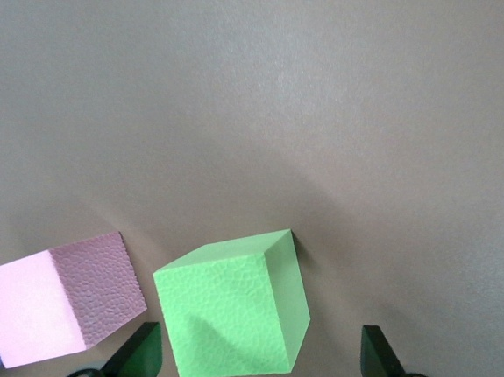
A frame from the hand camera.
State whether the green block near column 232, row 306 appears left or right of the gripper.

left

